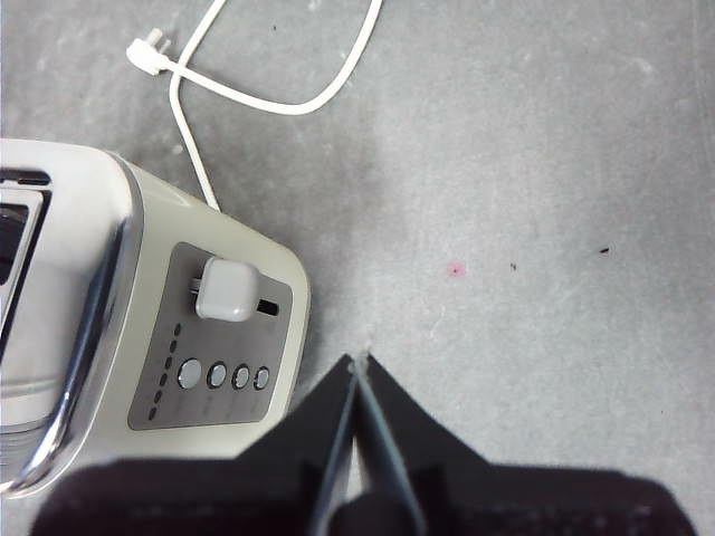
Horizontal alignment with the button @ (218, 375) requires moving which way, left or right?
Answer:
Left
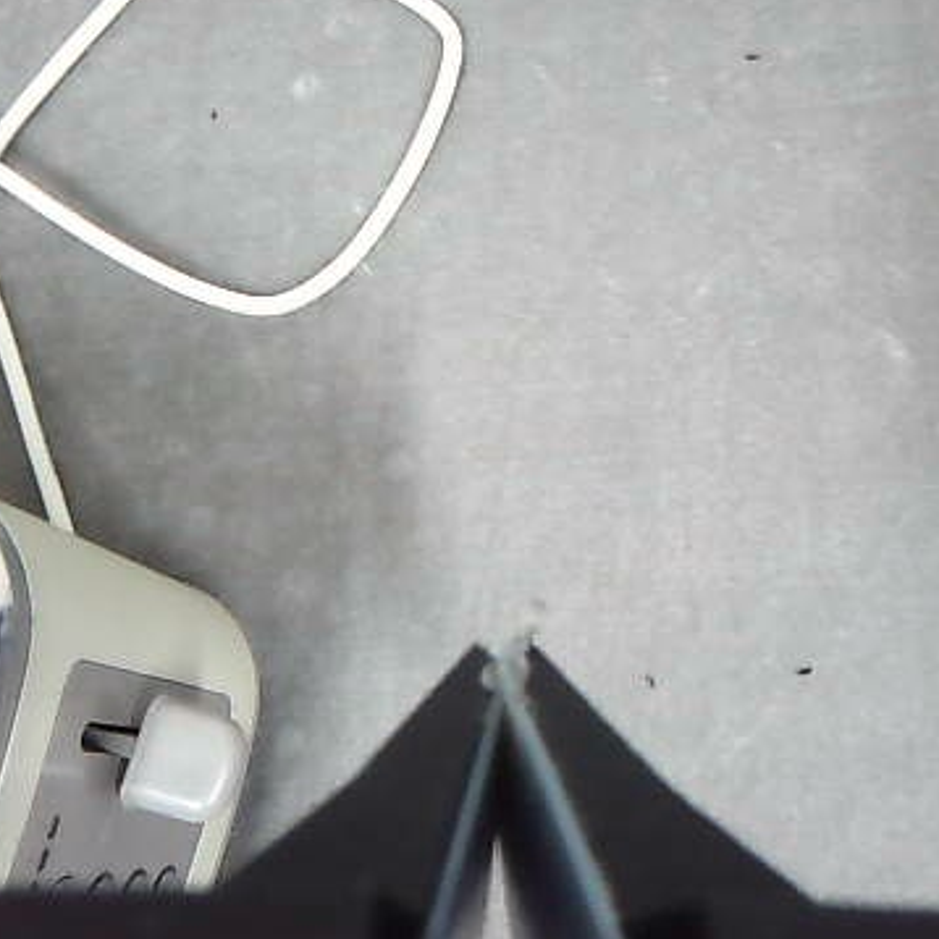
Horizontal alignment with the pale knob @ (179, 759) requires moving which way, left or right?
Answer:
Left
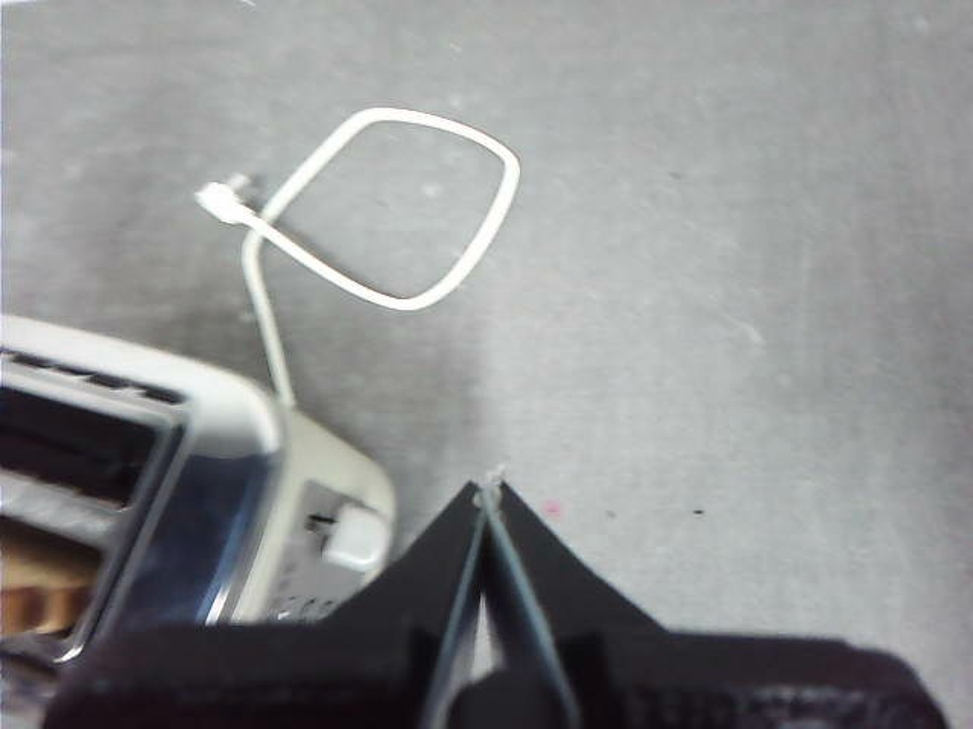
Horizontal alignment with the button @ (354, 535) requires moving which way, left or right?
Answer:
Left
